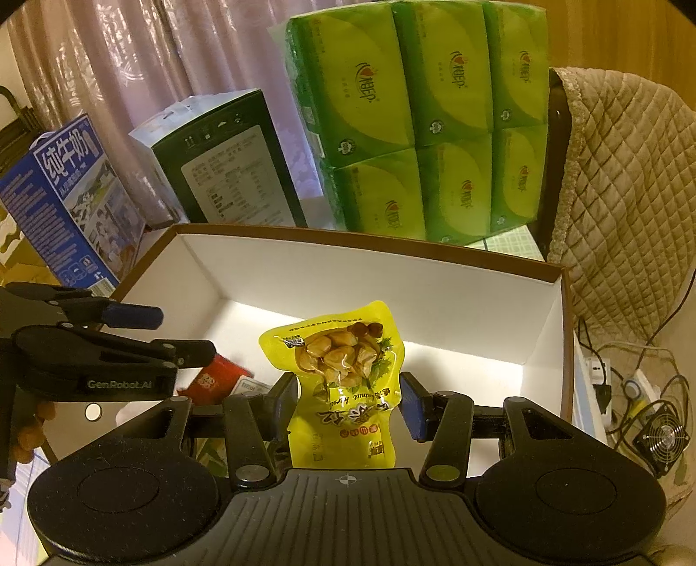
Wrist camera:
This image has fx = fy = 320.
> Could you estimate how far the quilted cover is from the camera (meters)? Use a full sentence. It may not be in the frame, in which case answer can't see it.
The camera sees the quilted cover at a depth of 0.330 m.
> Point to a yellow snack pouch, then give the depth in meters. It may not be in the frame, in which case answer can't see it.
(344, 361), 0.151 m
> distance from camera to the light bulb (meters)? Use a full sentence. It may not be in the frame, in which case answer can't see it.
can't see it
